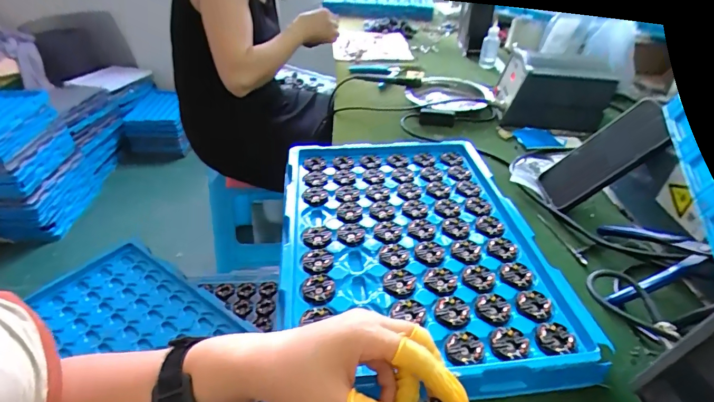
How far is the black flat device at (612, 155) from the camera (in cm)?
50.2
